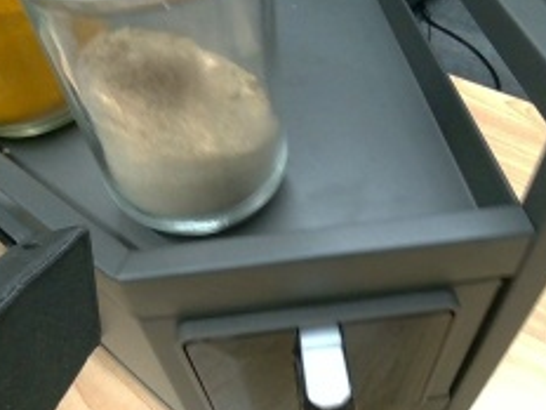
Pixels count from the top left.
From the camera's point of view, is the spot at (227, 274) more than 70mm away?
yes
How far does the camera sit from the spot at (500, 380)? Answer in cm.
23.6cm
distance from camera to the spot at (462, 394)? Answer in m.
0.202m
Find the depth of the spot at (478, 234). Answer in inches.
5.0in
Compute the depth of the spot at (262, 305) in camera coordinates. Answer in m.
0.143m
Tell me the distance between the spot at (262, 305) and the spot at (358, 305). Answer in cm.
2.7cm
